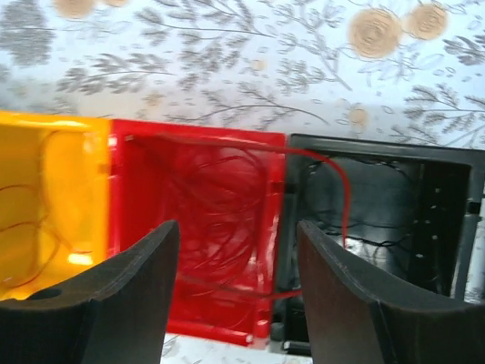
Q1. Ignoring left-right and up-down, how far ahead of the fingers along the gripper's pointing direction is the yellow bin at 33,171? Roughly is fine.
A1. 13 cm

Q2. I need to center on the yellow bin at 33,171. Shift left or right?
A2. left

